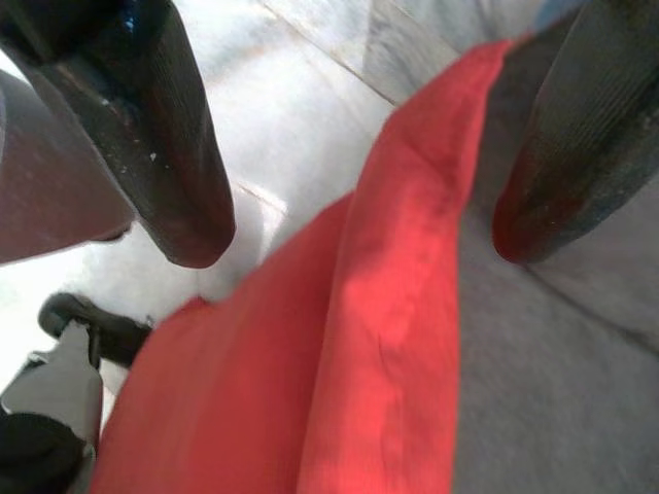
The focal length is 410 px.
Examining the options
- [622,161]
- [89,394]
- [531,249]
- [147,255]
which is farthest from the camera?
[147,255]

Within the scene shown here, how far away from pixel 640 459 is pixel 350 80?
61.5cm

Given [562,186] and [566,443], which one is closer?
[562,186]

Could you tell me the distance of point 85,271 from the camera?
58.5 cm

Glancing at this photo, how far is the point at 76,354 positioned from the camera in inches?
19.44

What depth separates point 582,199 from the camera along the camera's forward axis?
0.233 ft

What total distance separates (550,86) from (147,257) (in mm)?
620

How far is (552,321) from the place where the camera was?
1.020ft

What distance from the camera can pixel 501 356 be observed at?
306mm

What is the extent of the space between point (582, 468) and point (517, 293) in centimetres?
14.5

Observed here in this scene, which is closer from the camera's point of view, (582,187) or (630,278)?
(582,187)

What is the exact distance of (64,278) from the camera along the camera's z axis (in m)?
0.580

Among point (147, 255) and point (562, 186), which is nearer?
point (562, 186)

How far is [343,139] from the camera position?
68.4 centimetres

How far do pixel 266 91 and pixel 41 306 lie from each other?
18.11 inches

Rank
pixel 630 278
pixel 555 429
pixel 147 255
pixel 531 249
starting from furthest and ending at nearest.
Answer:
pixel 147 255 → pixel 555 429 → pixel 630 278 → pixel 531 249

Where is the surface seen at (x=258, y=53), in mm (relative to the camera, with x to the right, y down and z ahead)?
(-114, -312, 629)

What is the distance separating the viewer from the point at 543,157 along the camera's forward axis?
7.8cm

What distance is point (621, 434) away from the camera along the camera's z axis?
322 mm

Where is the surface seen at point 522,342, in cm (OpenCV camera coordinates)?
(14.5, 6.8, 30.7)

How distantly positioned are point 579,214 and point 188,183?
7.0cm

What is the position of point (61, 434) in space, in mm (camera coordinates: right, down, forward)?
(-229, 154, 340)
